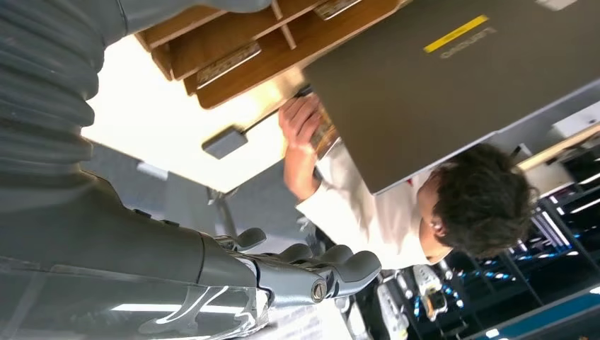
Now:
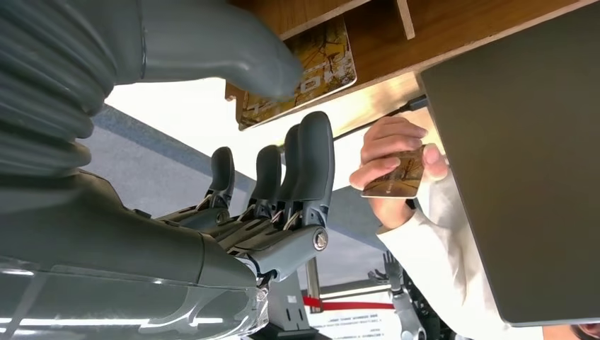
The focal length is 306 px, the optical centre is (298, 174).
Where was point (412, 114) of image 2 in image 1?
[306, 97]
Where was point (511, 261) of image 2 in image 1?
[370, 163]
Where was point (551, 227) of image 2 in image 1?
[385, 141]
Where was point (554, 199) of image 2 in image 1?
[385, 127]
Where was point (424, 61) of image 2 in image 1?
[302, 59]
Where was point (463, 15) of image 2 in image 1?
[316, 35]
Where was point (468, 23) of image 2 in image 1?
[319, 39]
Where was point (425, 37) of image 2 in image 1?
[300, 47]
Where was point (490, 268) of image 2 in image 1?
[361, 170]
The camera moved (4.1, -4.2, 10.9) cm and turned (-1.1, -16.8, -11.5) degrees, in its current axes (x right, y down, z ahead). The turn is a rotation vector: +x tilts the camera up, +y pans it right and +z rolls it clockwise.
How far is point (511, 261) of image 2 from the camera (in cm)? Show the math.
Match in image 1: (370, 163)
Lens distortion: small
Without the rotation = (370, 163) rotated by (1.1, 16.8, 11.5) degrees = (476, 182)
Shift in y = 182 - 261 = -79 px
Pixels from centre = 182 - 174 = 8 px
Depth = (focal length * move down - pixels from centre * move ahead) / shift = (306 * (-4.2) - 8 * 10.9) / (-79) = (-1285.2 - 87.2) / (-79) = -1372.4 / (-79) = 17.4 cm
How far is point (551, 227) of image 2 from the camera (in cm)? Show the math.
Match in image 1: (385, 141)
Lens distortion: small
Without the rotation = (385, 141) rotated by (1.1, 16.8, 11.5) degrees = (500, 160)
Shift in y = 160 - 227 = -67 px
Pixels from centre = 160 - 174 = -14 px
Depth = (focal length * move down - pixels from centre * move ahead) / shift = (306 * (-4.2) - (-14) * 10.9) / (-67) = (-1285.2 - (-152.6)) / (-67) = -1132.6 / (-67) = 16.9 cm
